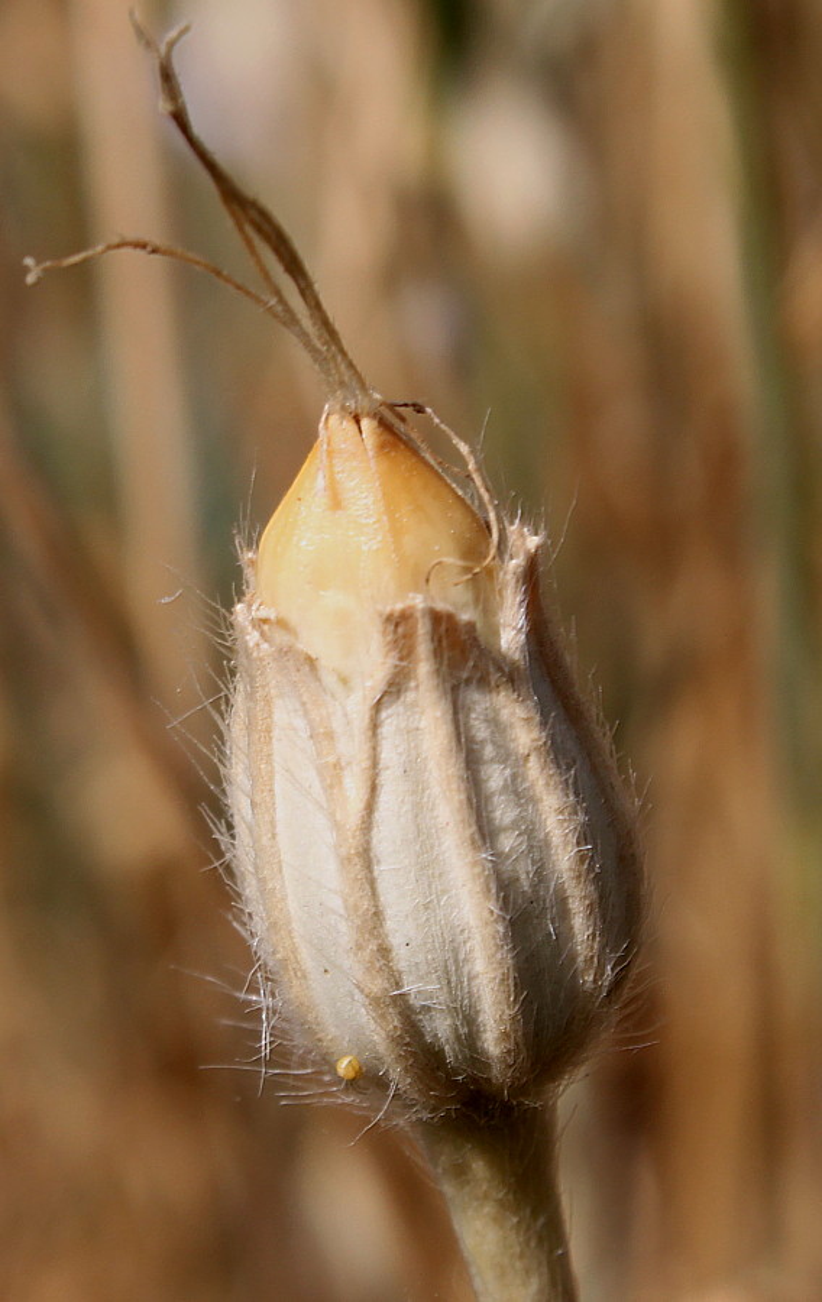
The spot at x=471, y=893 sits 0.053 metres from the camera.
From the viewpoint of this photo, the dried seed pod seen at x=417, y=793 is 0.053 metres away.
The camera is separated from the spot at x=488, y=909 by 0.053 metres.
